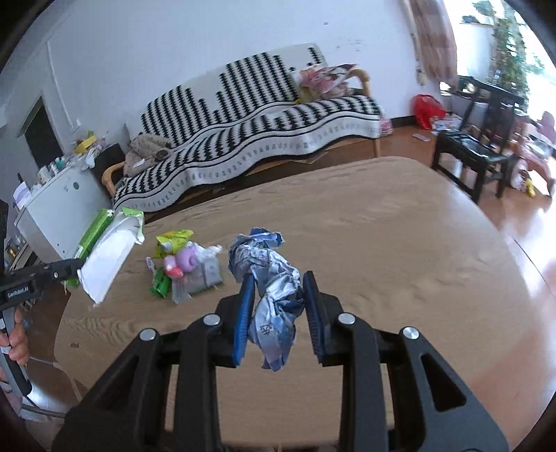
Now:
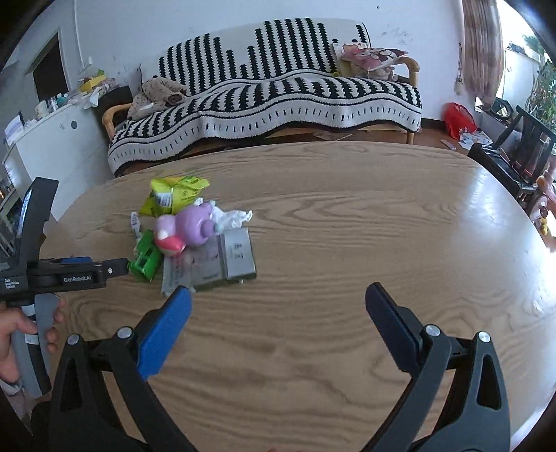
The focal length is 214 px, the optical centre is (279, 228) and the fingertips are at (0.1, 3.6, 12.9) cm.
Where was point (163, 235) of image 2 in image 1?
[169, 268]
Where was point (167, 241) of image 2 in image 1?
[172, 271]
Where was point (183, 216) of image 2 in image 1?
[179, 255]
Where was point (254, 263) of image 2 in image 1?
[221, 275]
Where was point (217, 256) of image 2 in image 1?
[201, 276]
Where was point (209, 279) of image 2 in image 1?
[198, 289]
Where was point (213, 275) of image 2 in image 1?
[200, 286]
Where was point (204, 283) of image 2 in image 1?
[195, 291]
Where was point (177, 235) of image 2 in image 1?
[177, 267]
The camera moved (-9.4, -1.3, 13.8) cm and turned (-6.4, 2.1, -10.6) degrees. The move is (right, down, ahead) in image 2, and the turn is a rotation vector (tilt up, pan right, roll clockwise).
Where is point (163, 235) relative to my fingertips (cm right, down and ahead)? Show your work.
In image 1: (169, 268)
Lens distortion: too large to triangulate
Depth by eye ≈ 19.7 cm
Right of the camera ≈ -11.9 cm
Down from the camera ≈ 0.8 cm
Offset = (right, down, depth) − fingertips = (-11.9, 0.8, 19.7) − (0.1, 3.6, 12.9) = (-12.0, -2.8, 6.8) cm
Between the fingers? no
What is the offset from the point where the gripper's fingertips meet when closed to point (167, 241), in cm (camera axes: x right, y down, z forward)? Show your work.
In image 1: (172, 271)
Lens distortion: too large to triangulate
Depth by eye ≈ 19.7 cm
Right of the camera ≈ -11.4 cm
Down from the camera ≈ 1.3 cm
Offset = (right, down, depth) − fingertips = (-11.4, 1.3, 19.7) − (0.1, 3.6, 12.9) = (-11.5, -2.3, 6.8) cm
Between the fingers? no
